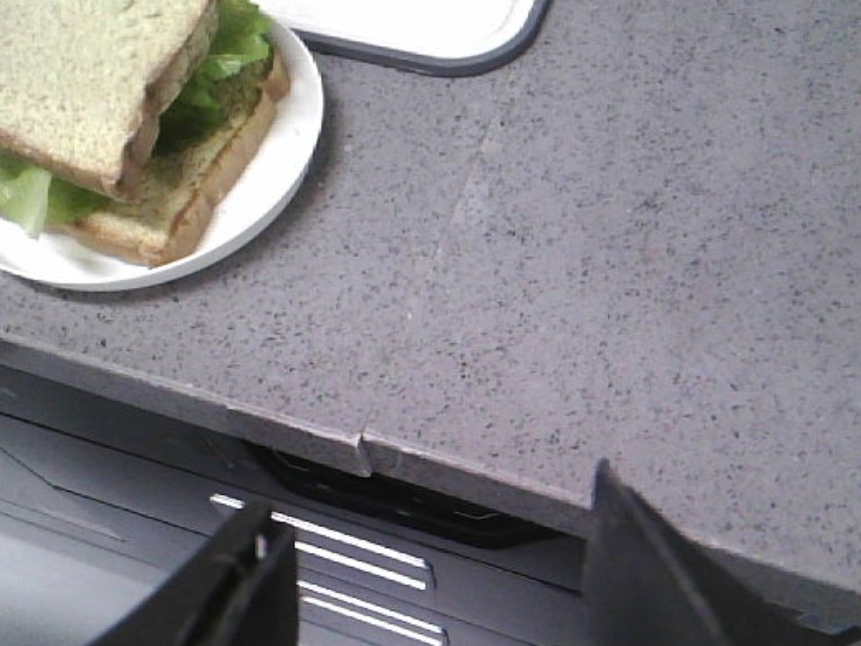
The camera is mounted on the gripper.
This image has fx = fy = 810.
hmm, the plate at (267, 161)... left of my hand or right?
I'd say left.
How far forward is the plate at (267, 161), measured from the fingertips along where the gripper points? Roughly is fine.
29 cm from the fingertips.
